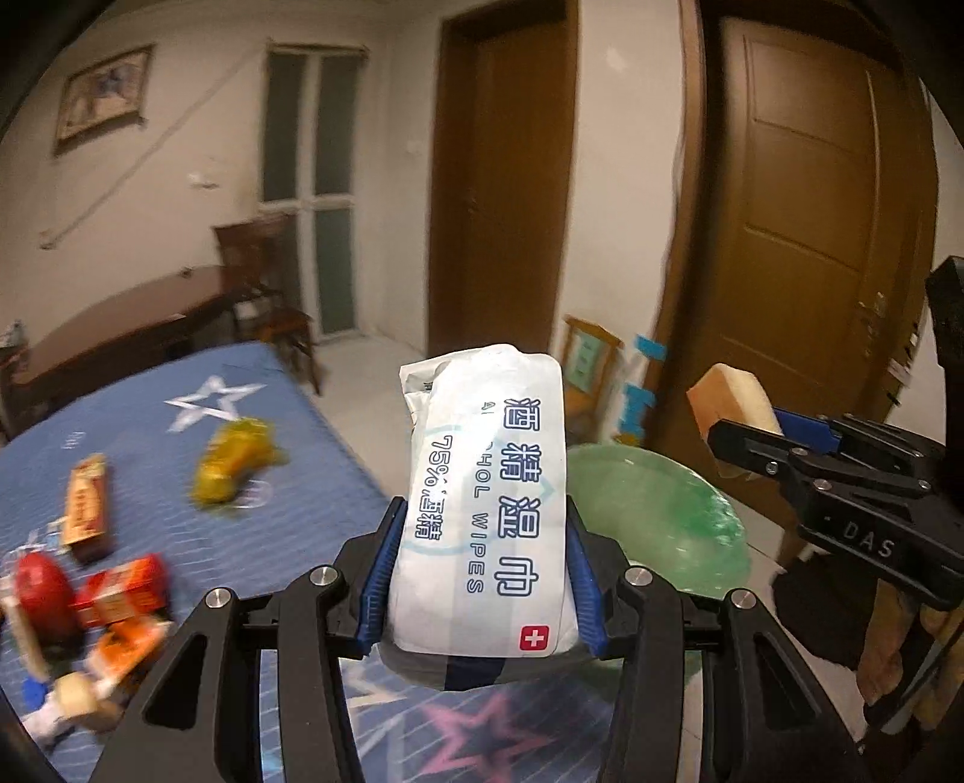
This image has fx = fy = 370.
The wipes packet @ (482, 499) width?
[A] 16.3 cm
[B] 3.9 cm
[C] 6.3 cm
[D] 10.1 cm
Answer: [B]
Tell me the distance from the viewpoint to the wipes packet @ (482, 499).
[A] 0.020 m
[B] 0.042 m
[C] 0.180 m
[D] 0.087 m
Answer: [D]
